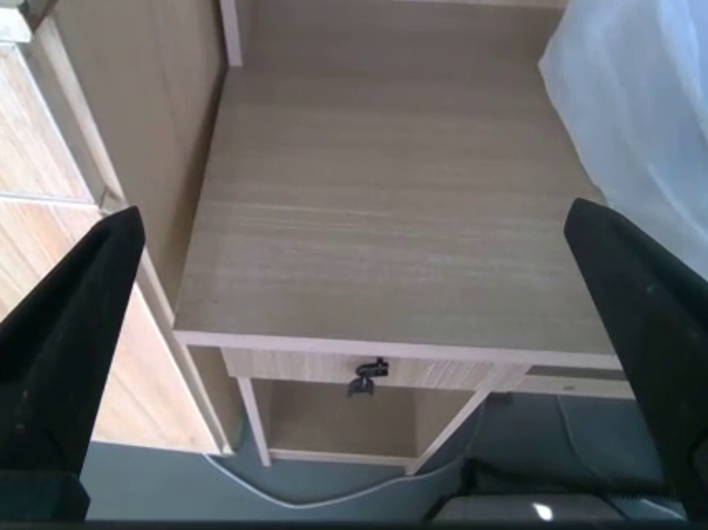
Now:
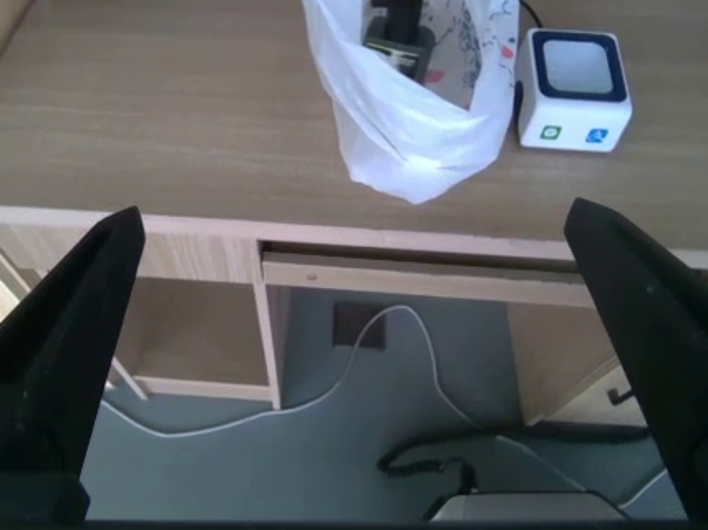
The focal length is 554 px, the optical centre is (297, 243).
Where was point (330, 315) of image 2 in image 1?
hidden
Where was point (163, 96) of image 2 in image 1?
[411, 191]
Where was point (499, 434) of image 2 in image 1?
[643, 497]
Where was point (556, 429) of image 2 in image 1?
hidden
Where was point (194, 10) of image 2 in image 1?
[408, 81]
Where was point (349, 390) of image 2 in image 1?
[480, 452]
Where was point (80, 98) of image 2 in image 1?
[318, 193]
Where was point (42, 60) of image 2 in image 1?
[259, 144]
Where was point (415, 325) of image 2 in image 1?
hidden
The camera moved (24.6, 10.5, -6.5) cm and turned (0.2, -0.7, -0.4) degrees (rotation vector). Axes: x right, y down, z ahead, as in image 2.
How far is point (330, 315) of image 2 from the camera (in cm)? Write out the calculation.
In image 1: hidden, so can't triangulate
Estimated depth ≈ 115.8 cm
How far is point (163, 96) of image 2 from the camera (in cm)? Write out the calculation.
In image 1: (411, 191)
Lens distortion: small
With the camera's turn undone = (411, 191) rotated by (-0.2, 0.7, 0.4) degrees = (418, 194)
Shift in x = 418 - 163 = 255 px
Pixels from centre = 418 - 297 = 121 px
Depth = (focal length × move right - pixels from centre × move ahead) / shift = (554 × 24.6 - 121 × (-6.5)) / 255 = (13628.4 - (-786.5)) / 255 = 14414.9 / 255 = 56.5 cm
